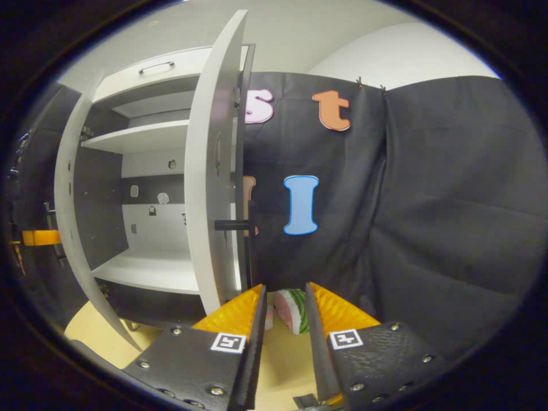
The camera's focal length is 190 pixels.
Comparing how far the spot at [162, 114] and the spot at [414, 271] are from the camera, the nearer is the spot at [162, 114].
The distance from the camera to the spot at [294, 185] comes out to 71 cm.
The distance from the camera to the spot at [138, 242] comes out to 48 cm.
